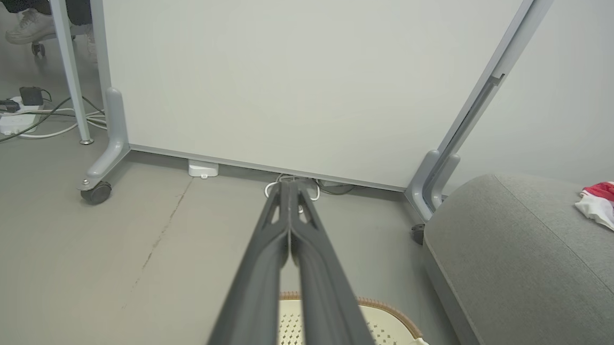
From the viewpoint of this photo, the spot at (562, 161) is 88.3cm away.
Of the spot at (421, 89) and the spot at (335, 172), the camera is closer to the spot at (421, 89).
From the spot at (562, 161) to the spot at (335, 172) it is 78.5cm.
